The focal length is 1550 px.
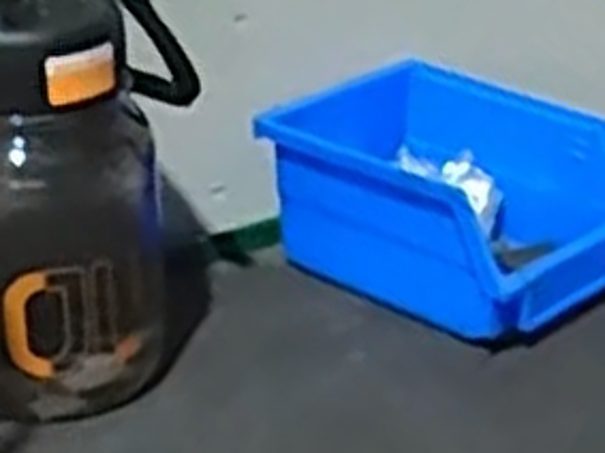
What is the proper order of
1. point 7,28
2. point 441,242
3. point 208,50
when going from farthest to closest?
point 208,50, point 441,242, point 7,28

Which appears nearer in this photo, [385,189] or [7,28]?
[7,28]

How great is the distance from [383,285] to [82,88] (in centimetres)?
17.8

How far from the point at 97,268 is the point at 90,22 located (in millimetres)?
88

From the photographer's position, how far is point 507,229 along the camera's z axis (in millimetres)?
713

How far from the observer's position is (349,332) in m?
0.66

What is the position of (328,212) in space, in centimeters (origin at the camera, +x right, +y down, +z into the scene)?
(1.1, -0.6, 67.1)

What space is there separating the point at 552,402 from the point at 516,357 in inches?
1.40

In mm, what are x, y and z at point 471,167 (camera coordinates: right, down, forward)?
(77, -27, 709)

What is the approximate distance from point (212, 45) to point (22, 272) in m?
0.18

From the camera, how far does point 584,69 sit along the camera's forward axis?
2.649 ft

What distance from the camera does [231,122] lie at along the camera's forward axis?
0.70 m

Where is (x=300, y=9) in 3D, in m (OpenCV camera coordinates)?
(-0.001, -0.098, 0.708)

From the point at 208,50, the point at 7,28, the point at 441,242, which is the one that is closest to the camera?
the point at 7,28

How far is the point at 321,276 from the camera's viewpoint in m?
0.69

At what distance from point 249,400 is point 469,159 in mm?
182

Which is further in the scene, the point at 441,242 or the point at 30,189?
the point at 441,242

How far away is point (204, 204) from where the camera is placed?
721mm

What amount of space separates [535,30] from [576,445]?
287mm

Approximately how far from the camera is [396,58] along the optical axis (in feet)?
2.41

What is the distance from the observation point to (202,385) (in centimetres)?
60.2

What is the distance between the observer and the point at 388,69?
28.78 inches
